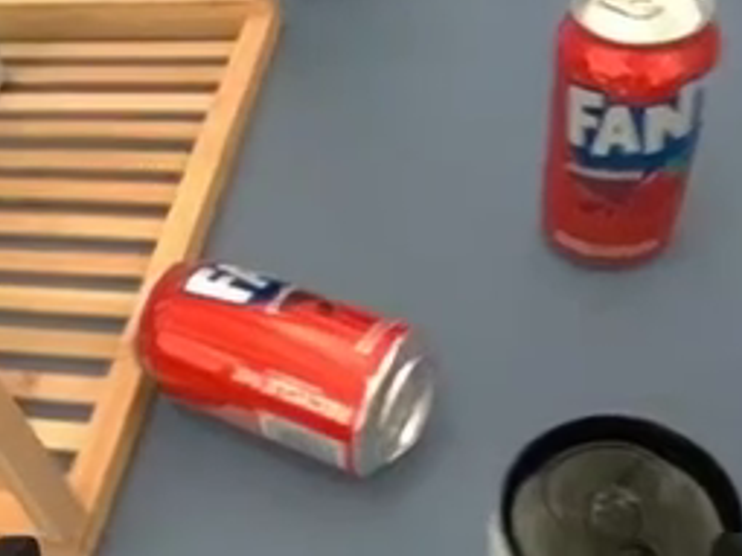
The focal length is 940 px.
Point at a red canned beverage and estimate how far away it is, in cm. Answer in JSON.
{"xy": [638, 30], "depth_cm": 37.3}
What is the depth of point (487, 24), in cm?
60.4
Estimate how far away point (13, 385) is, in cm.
45.7
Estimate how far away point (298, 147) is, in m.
0.56
